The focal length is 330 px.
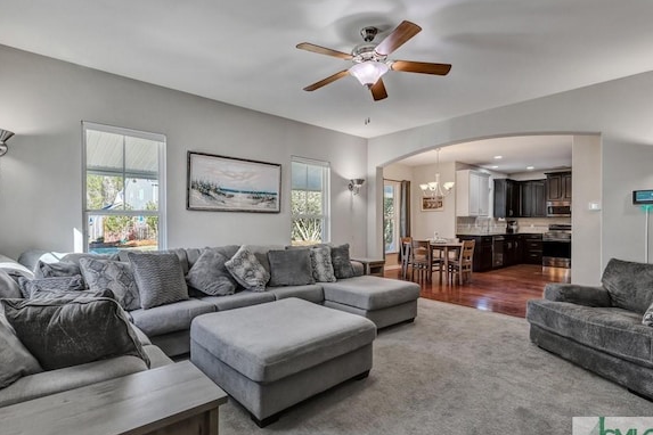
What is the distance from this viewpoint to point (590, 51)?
9.96ft

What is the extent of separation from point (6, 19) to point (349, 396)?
12.7ft

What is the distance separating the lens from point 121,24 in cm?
263

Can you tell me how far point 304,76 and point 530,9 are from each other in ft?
6.82

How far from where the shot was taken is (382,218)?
6.32 m

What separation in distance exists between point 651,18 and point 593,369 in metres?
2.74

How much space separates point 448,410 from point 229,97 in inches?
158

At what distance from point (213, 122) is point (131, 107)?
3.09 ft

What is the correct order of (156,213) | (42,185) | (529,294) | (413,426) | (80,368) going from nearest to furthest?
(80,368), (413,426), (42,185), (156,213), (529,294)

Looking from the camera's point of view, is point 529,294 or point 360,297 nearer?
point 360,297

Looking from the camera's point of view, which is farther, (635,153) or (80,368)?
(635,153)

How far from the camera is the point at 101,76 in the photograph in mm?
3460

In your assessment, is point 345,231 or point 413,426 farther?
point 345,231

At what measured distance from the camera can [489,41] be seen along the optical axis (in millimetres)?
2862

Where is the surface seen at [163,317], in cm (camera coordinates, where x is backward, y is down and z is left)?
(-271, 84, 136)

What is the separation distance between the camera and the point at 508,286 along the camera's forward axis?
6199 millimetres

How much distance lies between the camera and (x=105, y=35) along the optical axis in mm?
2788

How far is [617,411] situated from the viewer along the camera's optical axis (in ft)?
6.85

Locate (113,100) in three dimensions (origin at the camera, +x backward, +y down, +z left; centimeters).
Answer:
(-353, -125, 229)

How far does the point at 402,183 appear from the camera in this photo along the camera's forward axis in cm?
901

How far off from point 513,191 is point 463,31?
8423mm

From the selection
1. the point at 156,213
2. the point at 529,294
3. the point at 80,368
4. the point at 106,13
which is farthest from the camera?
the point at 529,294

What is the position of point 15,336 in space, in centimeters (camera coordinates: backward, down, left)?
(-127, 47, 122)
